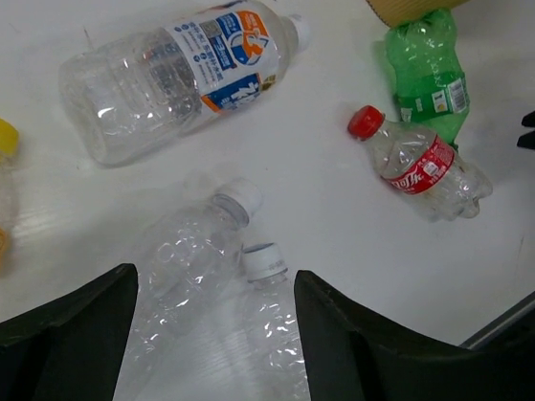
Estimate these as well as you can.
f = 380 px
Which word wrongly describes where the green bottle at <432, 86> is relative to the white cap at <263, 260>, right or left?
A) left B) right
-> A
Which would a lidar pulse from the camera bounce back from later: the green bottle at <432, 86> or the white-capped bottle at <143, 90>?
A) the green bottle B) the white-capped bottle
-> A
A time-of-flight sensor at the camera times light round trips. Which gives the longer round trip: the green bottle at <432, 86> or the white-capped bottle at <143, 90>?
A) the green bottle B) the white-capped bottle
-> A
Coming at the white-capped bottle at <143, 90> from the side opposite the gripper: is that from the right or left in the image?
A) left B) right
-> A
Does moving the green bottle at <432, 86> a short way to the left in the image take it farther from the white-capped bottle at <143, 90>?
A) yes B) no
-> B
